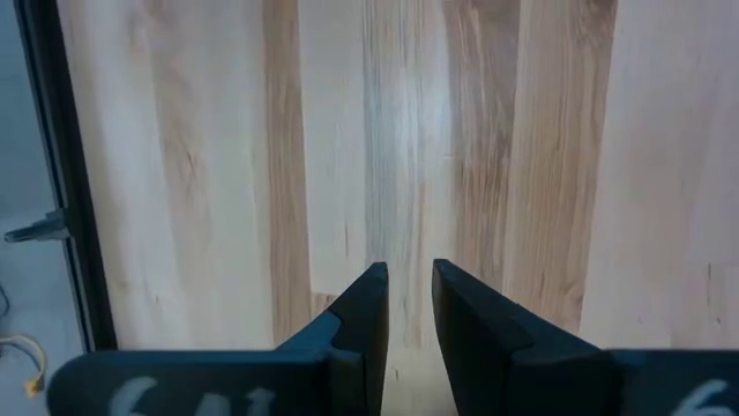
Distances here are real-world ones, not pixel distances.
The distance separating point 231,80 and point 161,67 is roughly 6.7 centimeters.
The z-distance from the camera to point 310,127 is 25.3 centimeters.
The actual distance between point 310,127 and point 38,34 is close to 24.8 centimeters.
From where the picture was taken, point 38,34 is about 29.9 centimeters away.
In this photo, of point 81,290 and point 161,67, the one closer to the camera is point 161,67.
The distance from the camera to point 231,80 comes out to 26.7 centimeters.
The estimated depth of point 423,286 from the camera is 24.7 centimeters.
Measured point to point, point 81,290 and point 553,257 are 40.3 centimeters apart.
